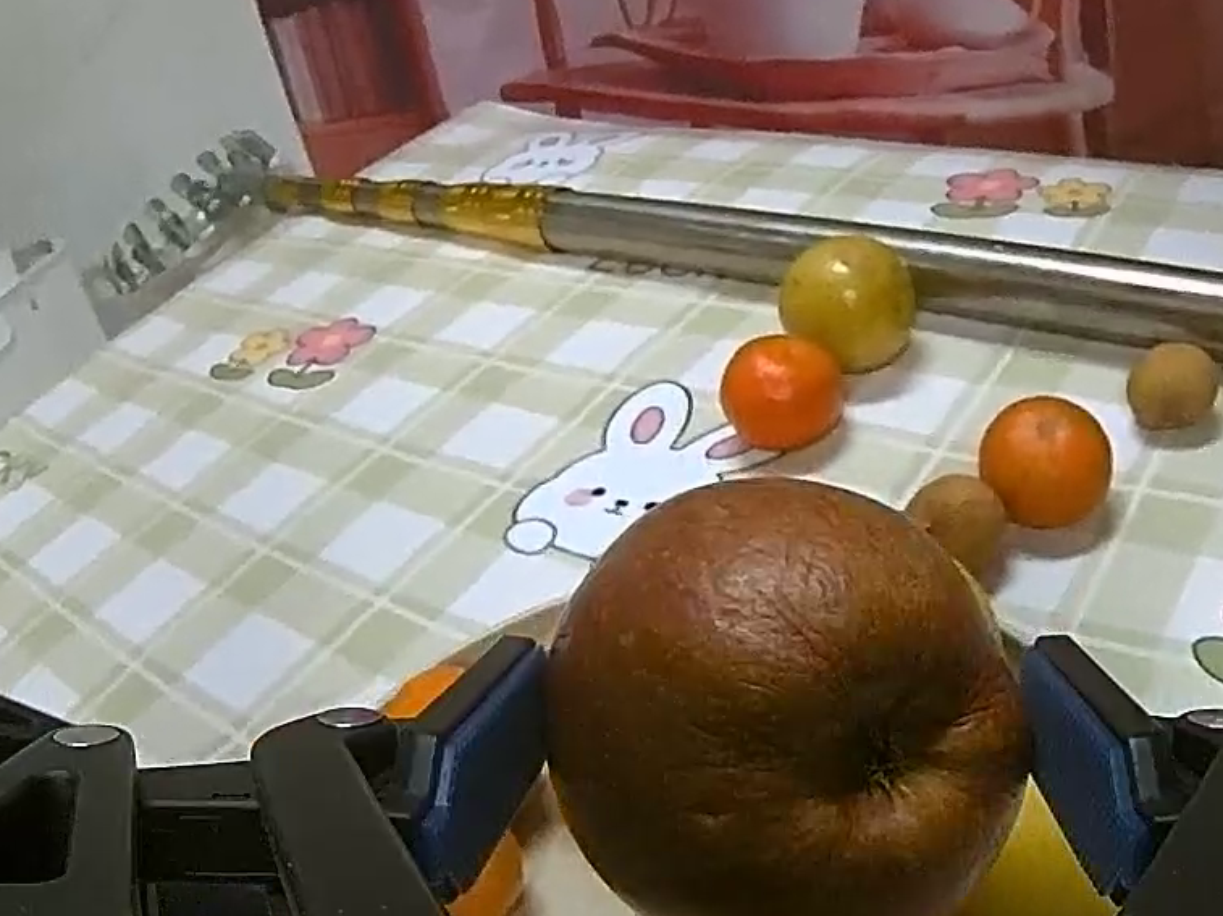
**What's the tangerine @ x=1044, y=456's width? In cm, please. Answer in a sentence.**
Measured across, the tangerine @ x=1044, y=456 comes to 3.7 cm.

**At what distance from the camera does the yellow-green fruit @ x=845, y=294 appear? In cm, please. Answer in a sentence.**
The yellow-green fruit @ x=845, y=294 sits 41.9 cm from the camera.

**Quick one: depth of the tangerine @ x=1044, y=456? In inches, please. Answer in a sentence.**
The tangerine @ x=1044, y=456 has a depth from the camera of 13.3 in.

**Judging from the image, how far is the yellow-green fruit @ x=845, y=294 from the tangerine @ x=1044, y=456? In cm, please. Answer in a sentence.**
The direct distance between the yellow-green fruit @ x=845, y=294 and the tangerine @ x=1044, y=456 works out to 11.0 cm.

